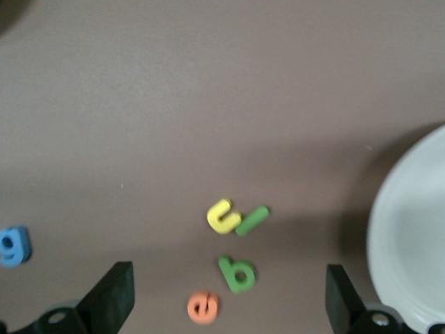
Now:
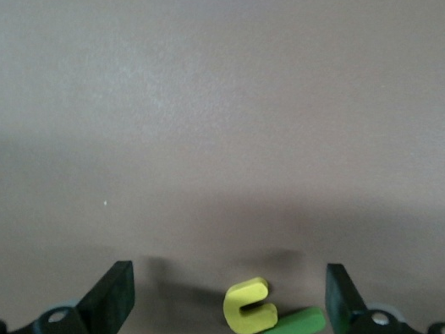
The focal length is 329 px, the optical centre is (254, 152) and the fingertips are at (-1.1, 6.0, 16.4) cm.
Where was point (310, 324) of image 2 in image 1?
[259, 215]
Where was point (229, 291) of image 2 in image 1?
[208, 211]
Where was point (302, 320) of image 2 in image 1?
[255, 214]
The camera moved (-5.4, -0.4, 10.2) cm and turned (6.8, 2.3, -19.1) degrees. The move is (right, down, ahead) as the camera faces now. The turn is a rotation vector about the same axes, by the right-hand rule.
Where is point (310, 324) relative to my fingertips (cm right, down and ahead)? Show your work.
Match in image 1: (259, 215)
Lens distortion: small
Without the rotation = (259, 215) rotated by (-6.8, -2.3, 19.1) degrees = (218, 252)
Parallax in x = 218 - 310 = -92 px
Pixels from centre = 218 - 254 = -36 px
Depth = (focal length * move right - pixels from centre * move ahead) / parallax = (329 * (-5.4) - (-36) * 10.2) / (-92) = (-1776.6 - (-367.2)) / (-92) = -1409.4 / (-92) = 15.3 cm
Right of the camera = (x - centre x) * depth / focal length = (310 - 254) * 15.3 / 329 = 2.6 cm
Down from the camera = (y - centre y) * depth / focal length = (324 - 152) * 15.3 / 329 = 8.0 cm
Offset = (right, down, depth) - fingertips = (2.6, 8.0, 15.3) - (-1.1, 6.0, 16.4) = (3.7, 2.0, -1.1) cm
Would the fingertips close on that exact spot? no
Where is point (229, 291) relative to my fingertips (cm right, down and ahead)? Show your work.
Match in image 1: (208, 211)
Lens distortion: small
Without the rotation = (208, 211) rotated by (-6.8, -2.3, 19.1) degrees = (169, 231)
Parallax in x = 169 - 229 = -60 px
Pixels from centre = 169 - 254 = -85 px
Depth = (focal length * move right - pixels from centre * move ahead) / parallax = (329 * (-5.4) - (-85) * 10.2) / (-60) = (-1776.6 - (-867)) / (-60) = -909.6 / (-60) = 15.2 cm
Right of the camera = (x - centre x) * depth / focal length = (229 - 254) * 15.2 / 329 = -1.2 cm
Down from the camera = (y - centre y) * depth / focal length = (291 - 152) * 15.2 / 329 = 6.4 cm
Offset = (right, down, depth) - fingertips = (-1.2, 6.4, 15.2) - (-1.1, 6.0, 16.4) = (-0.1, 0.4, -1.2) cm
Would the fingertips close on that exact spot? yes
